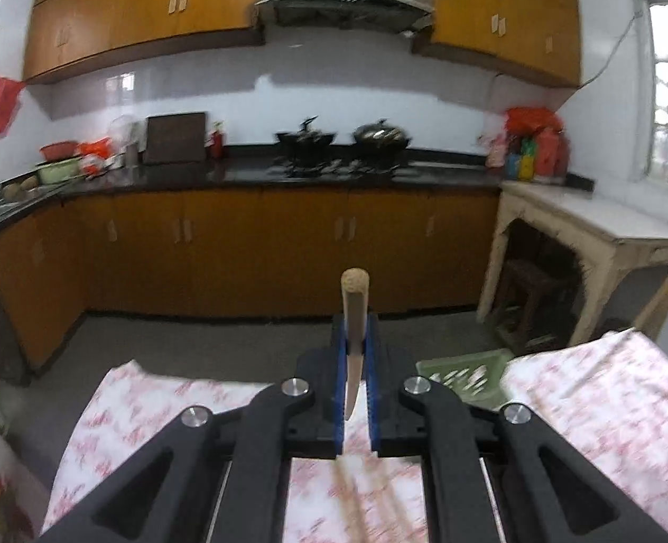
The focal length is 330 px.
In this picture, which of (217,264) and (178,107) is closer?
(217,264)

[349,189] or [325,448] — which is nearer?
[325,448]

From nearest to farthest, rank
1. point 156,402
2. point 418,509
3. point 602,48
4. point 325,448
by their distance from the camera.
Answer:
point 325,448 < point 418,509 < point 156,402 < point 602,48

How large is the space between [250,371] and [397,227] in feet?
3.141

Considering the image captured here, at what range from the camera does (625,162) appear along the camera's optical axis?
3.988ft

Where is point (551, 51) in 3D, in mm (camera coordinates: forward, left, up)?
(1304, -1326, 1329)

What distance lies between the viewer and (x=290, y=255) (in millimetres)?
1530

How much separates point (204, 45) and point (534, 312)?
2235 mm

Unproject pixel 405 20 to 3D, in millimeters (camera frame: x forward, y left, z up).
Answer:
(1319, -360, 1325)

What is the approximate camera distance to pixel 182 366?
4.436ft

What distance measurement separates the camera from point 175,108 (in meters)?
1.641

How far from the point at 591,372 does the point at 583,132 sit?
6.143 feet

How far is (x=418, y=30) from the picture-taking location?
56.82 inches

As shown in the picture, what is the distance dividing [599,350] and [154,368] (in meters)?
1.656

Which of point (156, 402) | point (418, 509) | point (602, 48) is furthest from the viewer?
point (602, 48)

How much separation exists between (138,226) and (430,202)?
142.6 cm

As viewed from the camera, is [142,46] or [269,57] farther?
[269,57]

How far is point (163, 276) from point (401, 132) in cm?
142.9

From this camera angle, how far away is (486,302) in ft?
5.498

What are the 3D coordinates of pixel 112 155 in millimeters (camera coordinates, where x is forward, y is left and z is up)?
(1624, 1431, 698)

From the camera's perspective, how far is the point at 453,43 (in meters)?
1.298

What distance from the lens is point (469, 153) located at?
1.943 metres

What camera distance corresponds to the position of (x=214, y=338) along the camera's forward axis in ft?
5.140
